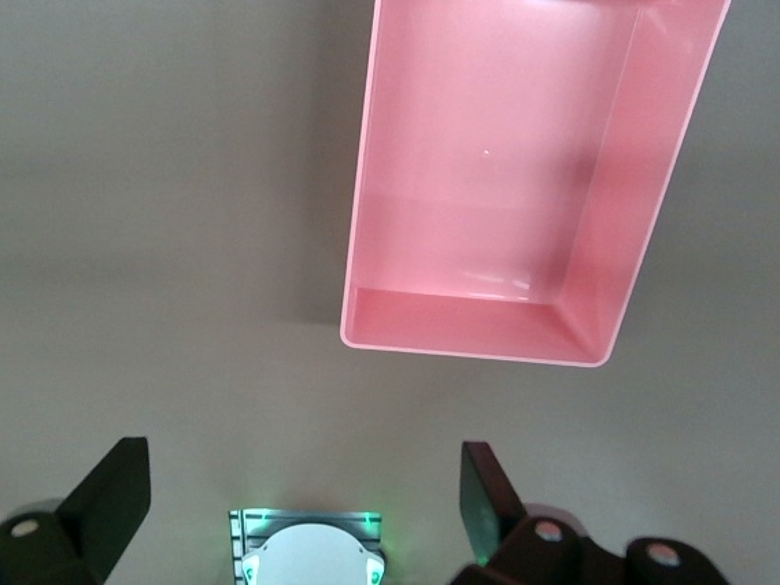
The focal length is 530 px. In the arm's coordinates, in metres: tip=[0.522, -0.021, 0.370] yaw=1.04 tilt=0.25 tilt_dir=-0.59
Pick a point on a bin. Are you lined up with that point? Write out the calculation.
Bin: pixel (671, 134)
Where the gripper would land: (334, 181)
Offset right in the image ≈ 0.258 m
Offset up in the image ≈ 0.058 m
Image right, in the arm's axes = (cos(yaw), sin(yaw)) = (cos(1.04), sin(1.04)) = (0.506, 0.862)
Image up, in the arm's axes = (-sin(yaw), cos(yaw)) = (-0.862, 0.506)
Move = offset right × image right + offset up × image up = 0.258 × (0.506, 0.862) + 0.058 × (-0.862, 0.506) = (0.081, 0.252) m
Goal = tip + move = (0.522, -0.021) + (0.081, 0.252) = (0.603, 0.231) m
Length of the move = √(0.081² + 0.252²) = 0.265 m
Lined up (within 0.02 m)? 0.265 ≥ 0.02, so no
